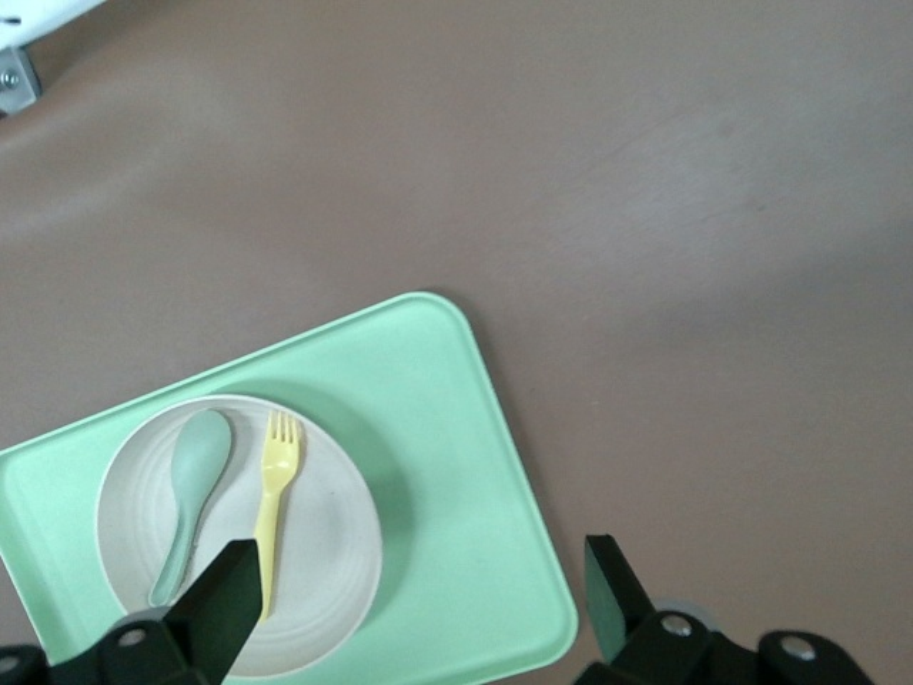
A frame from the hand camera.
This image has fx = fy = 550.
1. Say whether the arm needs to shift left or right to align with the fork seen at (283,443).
left
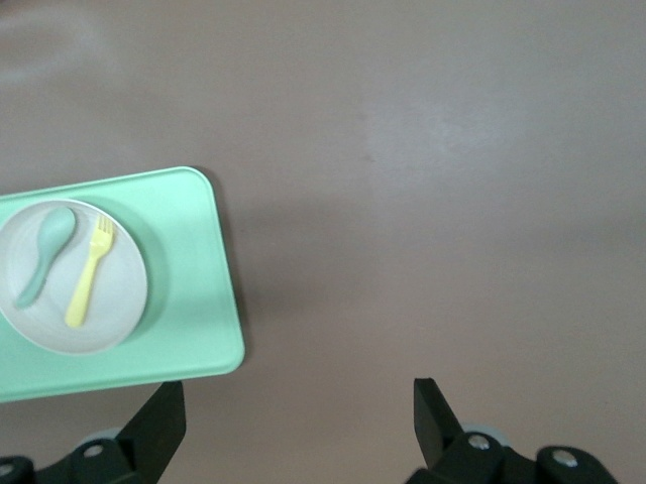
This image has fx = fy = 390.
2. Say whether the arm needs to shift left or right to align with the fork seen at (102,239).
left
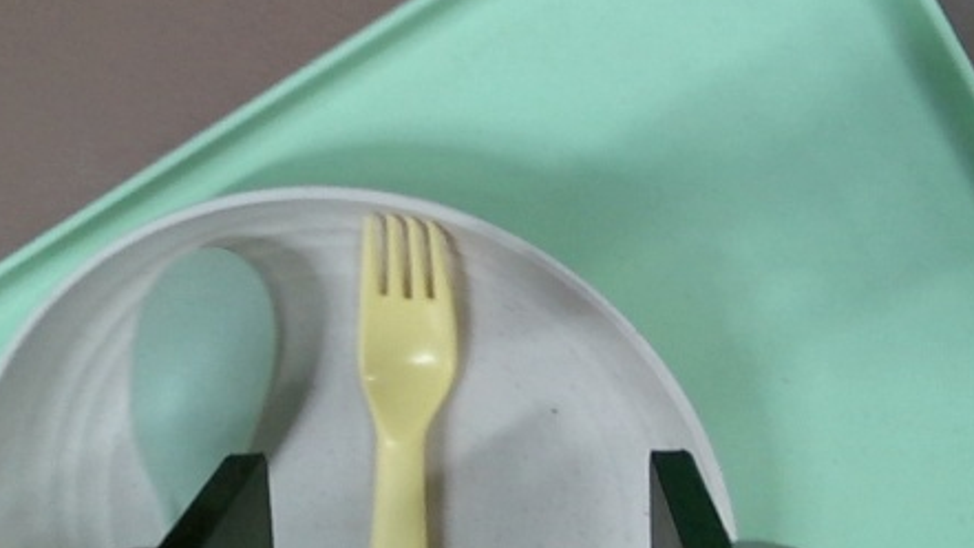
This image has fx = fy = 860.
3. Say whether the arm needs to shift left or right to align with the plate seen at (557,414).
right
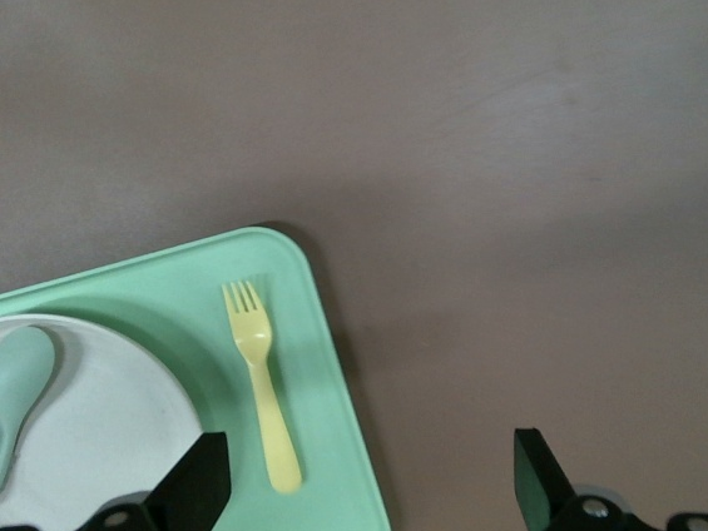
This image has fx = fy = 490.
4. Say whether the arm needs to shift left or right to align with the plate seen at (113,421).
left
